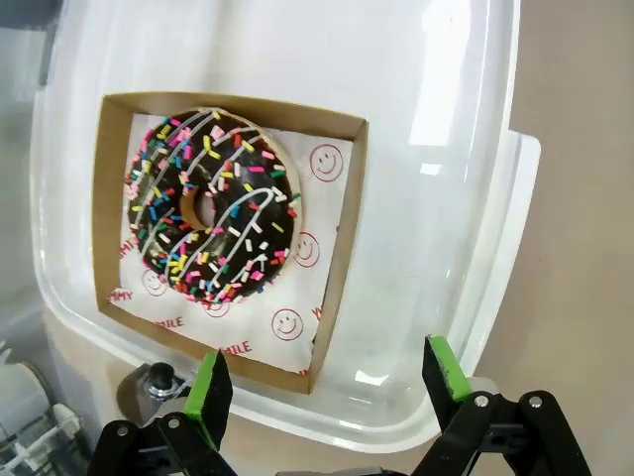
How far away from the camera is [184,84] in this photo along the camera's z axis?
0.170 m

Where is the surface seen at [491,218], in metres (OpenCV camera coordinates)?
(0.075, -0.010, 0.140)

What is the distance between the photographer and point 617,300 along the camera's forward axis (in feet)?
0.491

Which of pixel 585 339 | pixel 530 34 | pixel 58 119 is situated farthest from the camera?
pixel 58 119

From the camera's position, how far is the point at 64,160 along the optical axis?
0.201 m

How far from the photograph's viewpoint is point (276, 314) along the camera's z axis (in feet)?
0.612

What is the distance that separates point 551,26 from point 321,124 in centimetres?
13.0

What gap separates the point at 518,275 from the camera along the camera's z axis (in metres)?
0.163

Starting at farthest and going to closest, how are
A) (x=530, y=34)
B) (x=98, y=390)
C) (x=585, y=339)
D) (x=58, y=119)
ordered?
(x=98, y=390), (x=58, y=119), (x=585, y=339), (x=530, y=34)

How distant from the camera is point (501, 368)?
176 millimetres

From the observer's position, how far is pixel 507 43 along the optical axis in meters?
0.122

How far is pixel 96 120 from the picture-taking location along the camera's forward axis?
0.189m

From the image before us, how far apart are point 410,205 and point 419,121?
3.8 cm

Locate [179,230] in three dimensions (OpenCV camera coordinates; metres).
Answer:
(-0.064, -0.006, 0.159)

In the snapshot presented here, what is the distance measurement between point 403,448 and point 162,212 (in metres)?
0.178

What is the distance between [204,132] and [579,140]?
0.177m

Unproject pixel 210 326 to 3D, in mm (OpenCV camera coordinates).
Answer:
(-61, 48, 196)

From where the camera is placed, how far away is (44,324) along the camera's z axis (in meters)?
0.276

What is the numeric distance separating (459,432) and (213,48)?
0.194m

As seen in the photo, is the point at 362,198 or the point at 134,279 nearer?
the point at 362,198

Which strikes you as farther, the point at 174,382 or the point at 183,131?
the point at 174,382

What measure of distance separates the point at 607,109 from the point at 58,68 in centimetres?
33.8
